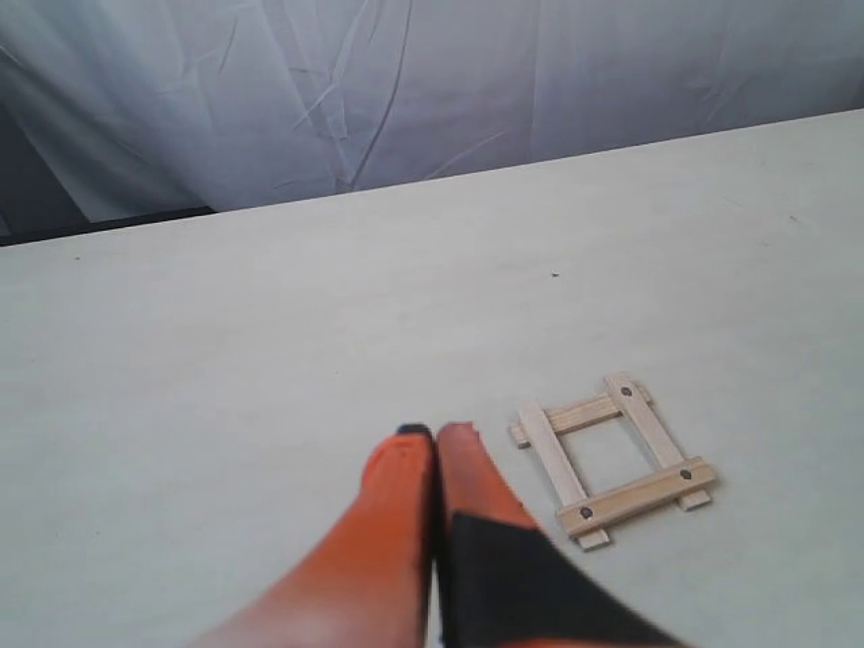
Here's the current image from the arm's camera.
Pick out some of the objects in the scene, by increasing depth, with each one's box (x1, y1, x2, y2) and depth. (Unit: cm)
1. wooden square frame: [510, 373, 717, 551]; 41.7 cm
2. gray curtain: [0, 0, 864, 220]; 79.3 cm

